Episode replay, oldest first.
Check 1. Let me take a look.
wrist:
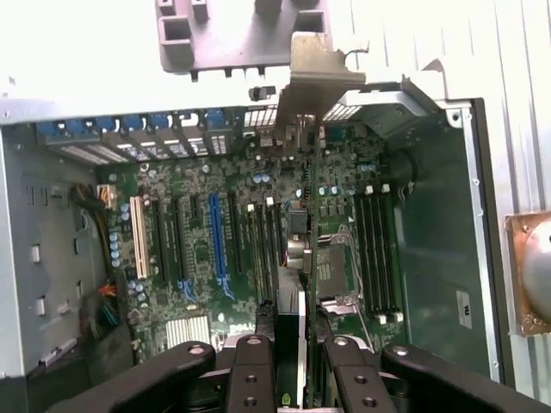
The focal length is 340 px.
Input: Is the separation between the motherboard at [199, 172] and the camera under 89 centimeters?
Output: yes
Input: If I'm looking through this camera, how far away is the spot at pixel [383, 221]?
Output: Around 39.7 centimeters.
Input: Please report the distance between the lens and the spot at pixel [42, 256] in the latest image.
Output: Roughly 25.1 centimeters.
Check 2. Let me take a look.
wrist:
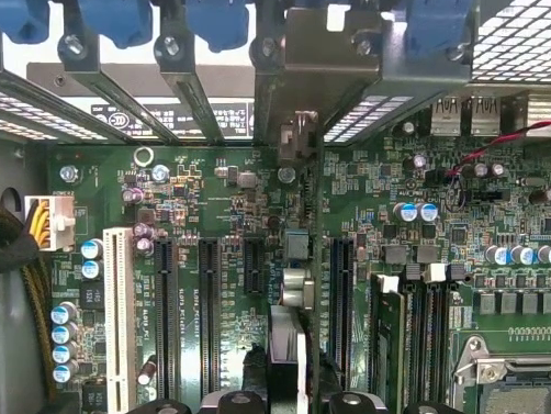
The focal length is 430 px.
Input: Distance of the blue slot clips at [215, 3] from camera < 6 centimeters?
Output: no
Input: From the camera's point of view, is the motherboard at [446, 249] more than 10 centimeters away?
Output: yes
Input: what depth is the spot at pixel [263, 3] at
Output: Estimated at 9.0 centimeters.
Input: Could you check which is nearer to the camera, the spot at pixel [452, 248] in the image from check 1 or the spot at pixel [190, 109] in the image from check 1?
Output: The spot at pixel [190, 109] in the image from check 1 sits closer.
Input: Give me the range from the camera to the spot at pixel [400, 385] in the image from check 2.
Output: Roughly 19.0 centimeters.
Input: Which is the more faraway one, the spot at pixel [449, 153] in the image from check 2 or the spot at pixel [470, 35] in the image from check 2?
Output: The spot at pixel [449, 153] in the image from check 2 is the farther one.
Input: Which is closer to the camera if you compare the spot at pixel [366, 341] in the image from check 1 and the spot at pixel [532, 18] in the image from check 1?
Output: The spot at pixel [366, 341] in the image from check 1 is closer to the camera.
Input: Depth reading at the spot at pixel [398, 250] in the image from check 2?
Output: Looks like 20.4 centimeters.
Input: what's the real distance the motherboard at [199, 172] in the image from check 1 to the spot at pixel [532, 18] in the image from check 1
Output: About 49.4 centimeters apart.
